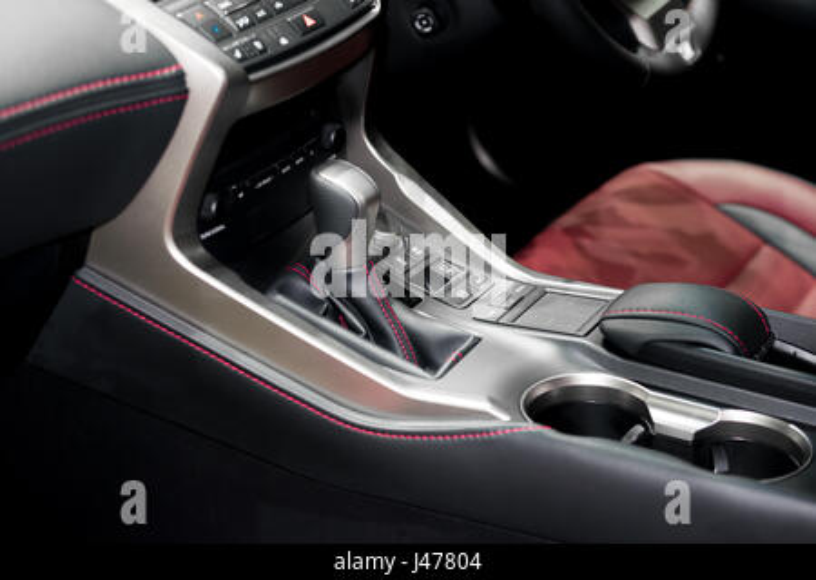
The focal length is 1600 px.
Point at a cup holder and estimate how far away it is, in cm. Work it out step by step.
Location: (668, 425)
Endpoints: (526, 396), (809, 457)
Apparent size = √((809 - 526)² + (457 - 396)²) = 289 px
True size ≈ 18.0 cm
Distance from the camera = focal length × true size / apparent size = 1600 × 18.0 / 289 = 99.7 cm
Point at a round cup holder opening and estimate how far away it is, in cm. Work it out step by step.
Location: (592, 412)
Endpoints: (526, 401), (651, 421)
Apparent size = √((651 - 526)² + (421 - 401)²) = 127 px
True size ≈ 8.0 cm
Distance from the camera = focal length × true size / apparent size = 1600 × 8.0 / 127 = 100.8 cm
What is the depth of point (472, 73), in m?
1.276
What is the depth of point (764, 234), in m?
1.310
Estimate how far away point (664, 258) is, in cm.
129.6
